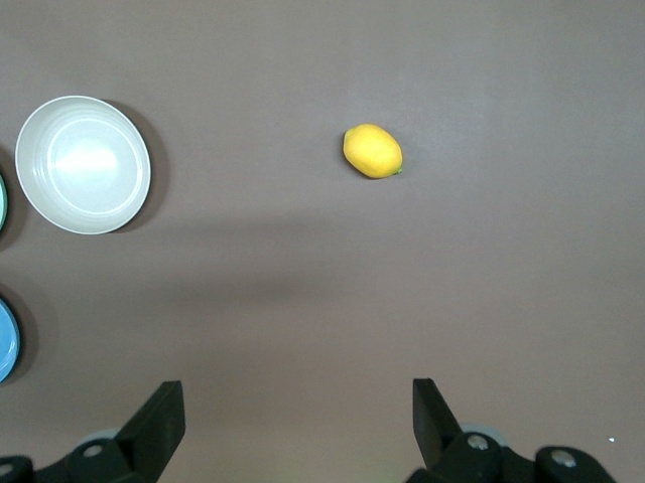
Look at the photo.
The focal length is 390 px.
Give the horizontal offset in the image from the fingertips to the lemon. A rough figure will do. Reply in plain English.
Around 7cm right.
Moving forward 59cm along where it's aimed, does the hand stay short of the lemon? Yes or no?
no
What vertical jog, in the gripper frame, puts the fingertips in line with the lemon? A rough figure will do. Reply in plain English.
Looks like 14cm up.
